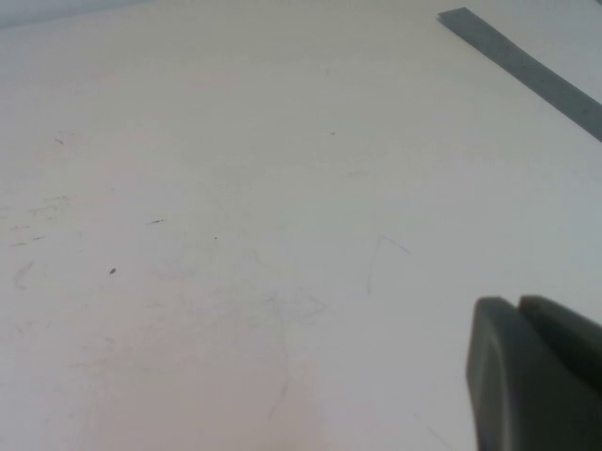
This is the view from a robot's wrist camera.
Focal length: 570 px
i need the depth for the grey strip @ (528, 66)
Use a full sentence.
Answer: The grey strip @ (528, 66) is at a depth of 47.1 centimetres.
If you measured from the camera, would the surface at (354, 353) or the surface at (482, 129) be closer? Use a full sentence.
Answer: In this photo, of the surface at (354, 353) and the surface at (482, 129), the one closer to the camera is the surface at (354, 353).
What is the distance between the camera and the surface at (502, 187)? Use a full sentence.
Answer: From where the picture was taken, the surface at (502, 187) is about 36.7 centimetres away.
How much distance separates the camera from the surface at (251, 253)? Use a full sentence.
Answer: Along the camera's viewing axis, the surface at (251, 253) is 34.9 centimetres out.
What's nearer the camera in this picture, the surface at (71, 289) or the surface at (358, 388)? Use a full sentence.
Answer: Of the surface at (71, 289) and the surface at (358, 388), nearest the camera position is the surface at (358, 388).
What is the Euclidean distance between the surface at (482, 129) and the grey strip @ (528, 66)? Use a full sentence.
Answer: The vector from the surface at (482, 129) to the grey strip @ (528, 66) has a length of 9.9 centimetres.
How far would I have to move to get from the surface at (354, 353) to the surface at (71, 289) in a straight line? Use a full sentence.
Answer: Measured point to point, the surface at (354, 353) and the surface at (71, 289) are 17.5 centimetres apart.
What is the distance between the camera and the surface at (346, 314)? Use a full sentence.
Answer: The surface at (346, 314) sits 30.7 centimetres from the camera.
